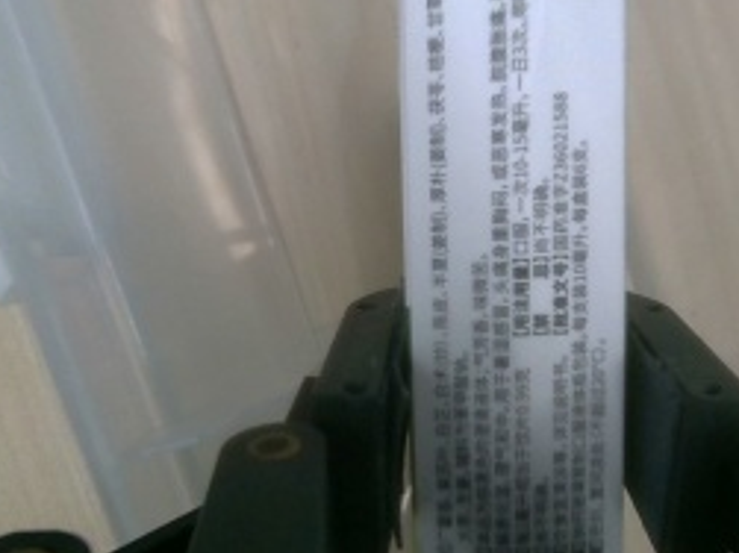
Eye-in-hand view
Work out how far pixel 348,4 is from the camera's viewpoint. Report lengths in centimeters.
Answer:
17.2 cm.
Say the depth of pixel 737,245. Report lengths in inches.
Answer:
6.6 in.
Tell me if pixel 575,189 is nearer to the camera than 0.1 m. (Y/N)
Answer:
Y.
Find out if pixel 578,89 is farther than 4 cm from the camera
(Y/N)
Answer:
Y.
